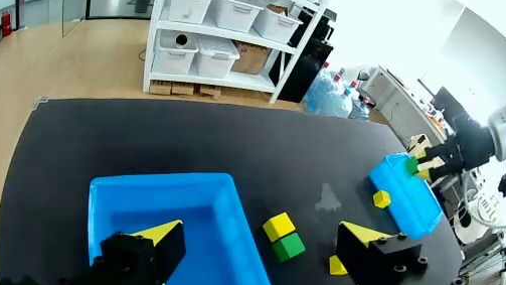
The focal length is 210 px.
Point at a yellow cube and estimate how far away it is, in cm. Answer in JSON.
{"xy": [278, 226], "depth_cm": 28.0}
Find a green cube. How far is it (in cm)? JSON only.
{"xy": [289, 246], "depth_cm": 26.6}
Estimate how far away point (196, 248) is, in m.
0.24
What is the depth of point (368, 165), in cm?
53.6
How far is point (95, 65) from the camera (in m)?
1.35
